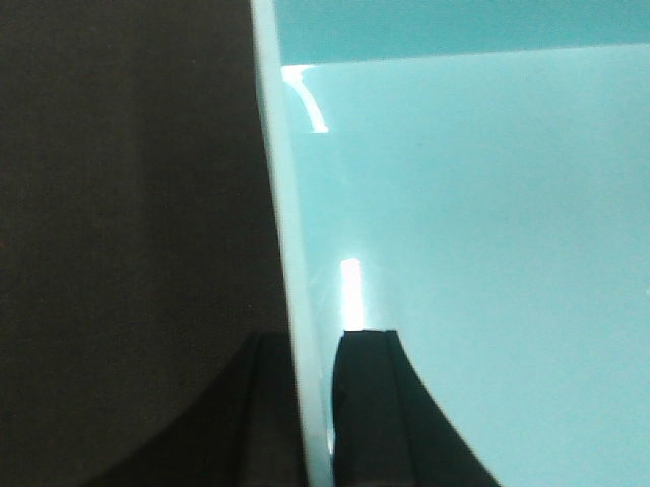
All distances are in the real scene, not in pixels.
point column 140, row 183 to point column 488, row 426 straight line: 27 cm
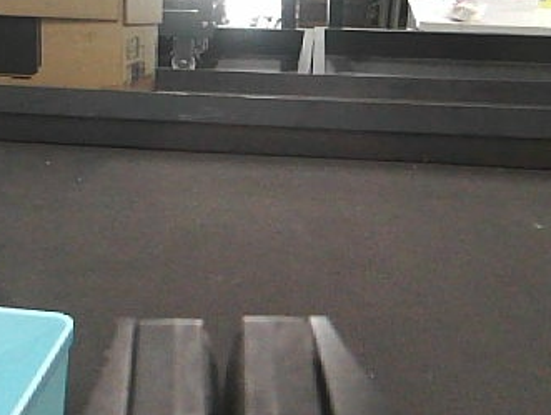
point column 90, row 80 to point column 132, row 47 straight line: 8 cm
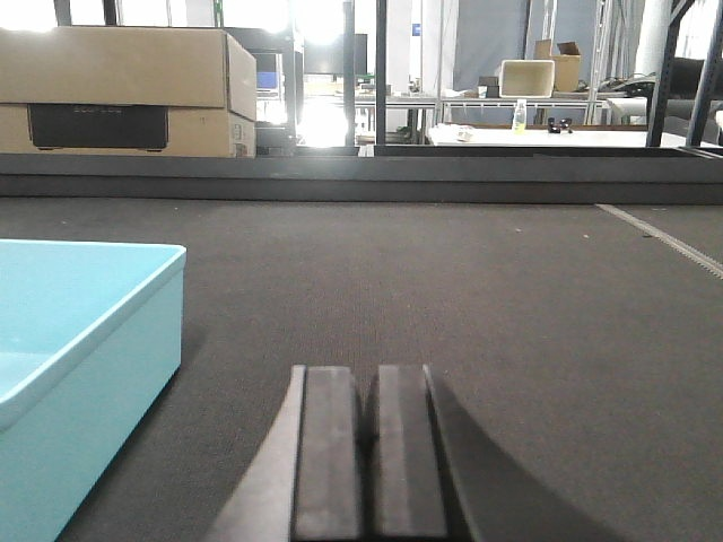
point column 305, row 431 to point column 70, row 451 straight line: 25 cm
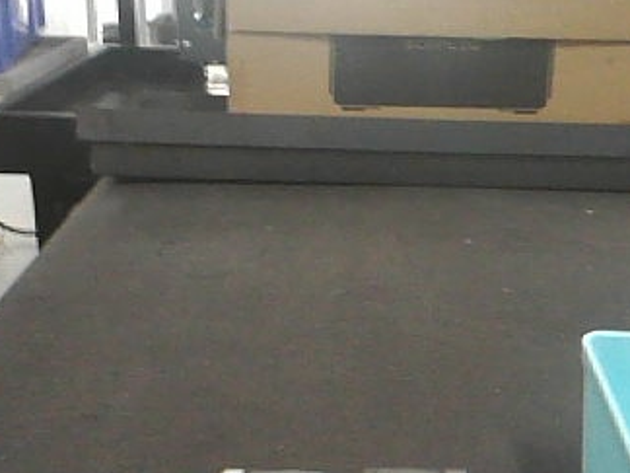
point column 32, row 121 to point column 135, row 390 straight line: 81 cm
